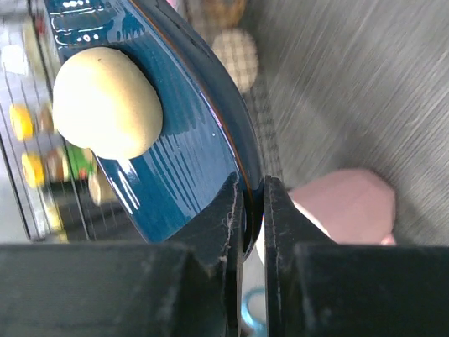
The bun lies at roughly 6 in from the camera.
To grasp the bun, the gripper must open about 2 in.
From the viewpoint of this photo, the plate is 7 in away.
